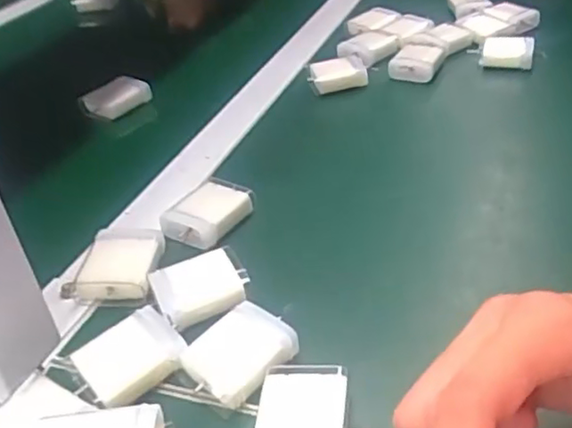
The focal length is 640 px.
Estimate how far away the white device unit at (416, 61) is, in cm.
61.2
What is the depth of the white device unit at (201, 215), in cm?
42.6
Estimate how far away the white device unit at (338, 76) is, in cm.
59.8
